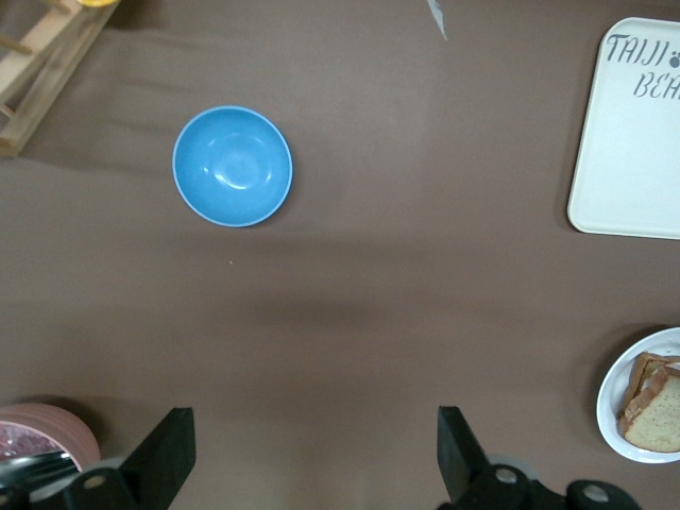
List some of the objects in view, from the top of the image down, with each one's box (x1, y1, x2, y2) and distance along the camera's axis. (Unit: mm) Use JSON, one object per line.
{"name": "wooden rack", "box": [0, 0, 120, 156], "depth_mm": 448}
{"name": "white plate", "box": [568, 18, 680, 239], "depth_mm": 545}
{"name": "blue bowl", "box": [173, 106, 292, 227], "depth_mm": 500}
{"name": "white plate", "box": [596, 327, 680, 463], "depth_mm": 603}
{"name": "bread slice", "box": [623, 352, 672, 409], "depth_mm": 574}
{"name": "bread slice", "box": [618, 366, 680, 453], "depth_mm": 584}
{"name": "pink cup", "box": [0, 404, 101, 471], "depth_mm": 516}

